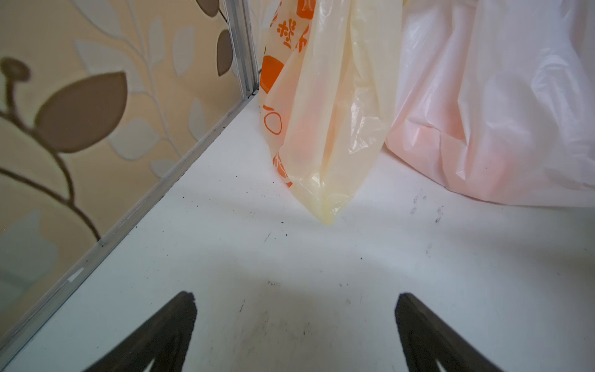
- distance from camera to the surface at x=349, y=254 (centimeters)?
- Roughly 20.1 centimeters.
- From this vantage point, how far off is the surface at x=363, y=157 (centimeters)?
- Roughly 20.8 centimeters.
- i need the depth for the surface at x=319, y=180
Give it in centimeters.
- Roughly 22.3 centimeters.
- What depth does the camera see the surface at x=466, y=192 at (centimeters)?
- Roughly 23.3 centimeters.
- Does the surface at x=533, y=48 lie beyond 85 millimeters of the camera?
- Yes.
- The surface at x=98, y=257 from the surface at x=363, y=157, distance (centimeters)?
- Roughly 31.4 centimeters.
